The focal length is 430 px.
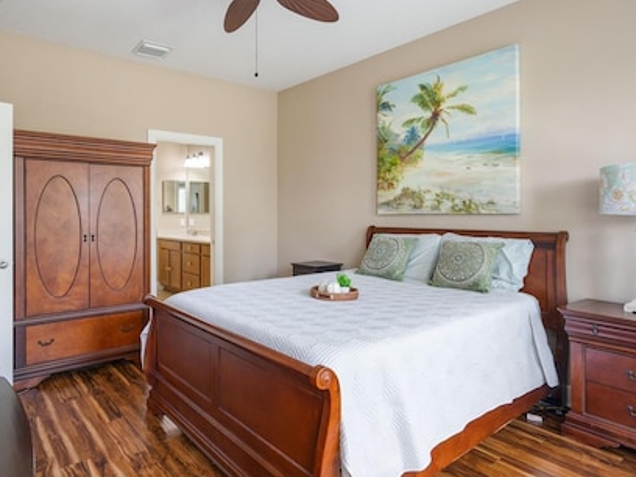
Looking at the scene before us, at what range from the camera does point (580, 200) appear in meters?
3.00

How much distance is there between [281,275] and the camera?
208 inches

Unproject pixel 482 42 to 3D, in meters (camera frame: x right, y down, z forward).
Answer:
(1.24, -1.51, 3.35)

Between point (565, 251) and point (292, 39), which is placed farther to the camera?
point (292, 39)

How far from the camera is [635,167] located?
240 cm

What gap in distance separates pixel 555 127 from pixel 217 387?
2.74 m

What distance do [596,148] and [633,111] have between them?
0.91 ft

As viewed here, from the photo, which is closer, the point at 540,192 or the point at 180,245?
the point at 540,192

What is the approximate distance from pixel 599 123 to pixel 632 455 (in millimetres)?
1902

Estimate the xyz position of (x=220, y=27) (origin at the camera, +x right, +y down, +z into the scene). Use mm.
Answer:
(-803, -1722, 3280)

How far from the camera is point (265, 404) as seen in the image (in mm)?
1852

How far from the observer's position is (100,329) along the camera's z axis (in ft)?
10.7

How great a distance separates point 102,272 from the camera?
327 centimetres

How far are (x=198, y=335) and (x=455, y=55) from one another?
292 cm

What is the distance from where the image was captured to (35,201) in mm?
2898

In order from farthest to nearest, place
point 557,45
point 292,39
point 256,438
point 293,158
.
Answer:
1. point 293,158
2. point 292,39
3. point 557,45
4. point 256,438

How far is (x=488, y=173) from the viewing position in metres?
3.37

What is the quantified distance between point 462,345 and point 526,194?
1542mm

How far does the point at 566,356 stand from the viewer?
3.04 meters

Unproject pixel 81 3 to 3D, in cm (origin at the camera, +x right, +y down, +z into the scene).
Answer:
(-171, -170, 278)

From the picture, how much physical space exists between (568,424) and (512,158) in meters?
1.72

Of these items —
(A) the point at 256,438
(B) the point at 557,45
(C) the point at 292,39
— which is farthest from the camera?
(C) the point at 292,39
